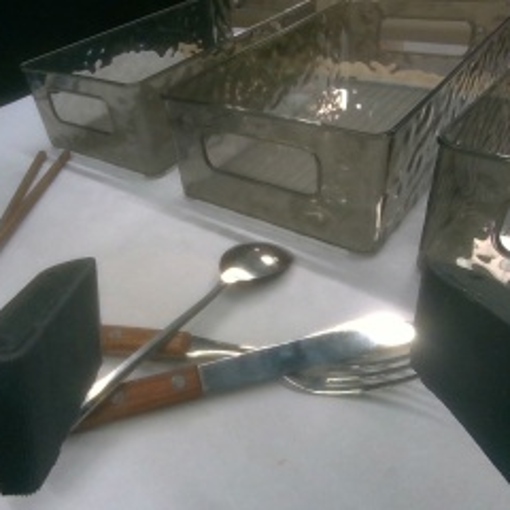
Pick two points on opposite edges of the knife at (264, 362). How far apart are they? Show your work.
True span ≈ 12.9 cm
Opposite edges: (96, 408), (367, 335)
Span in the image = sqrt((367 - 96)^2 + (408 - 335)^2) = 281 px
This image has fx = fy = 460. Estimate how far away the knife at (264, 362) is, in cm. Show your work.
Distance from the camera = focal length * true span / span in the image = 460 * 12.9 / 281 = 21.1 cm
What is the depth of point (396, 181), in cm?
24.7
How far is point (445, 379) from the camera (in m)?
0.09
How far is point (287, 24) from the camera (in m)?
0.42
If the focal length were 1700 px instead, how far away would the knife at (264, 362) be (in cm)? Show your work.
Distance from the camera = focal length * true span / span in the image = 1700 * 12.9 / 281 = 78.0 cm
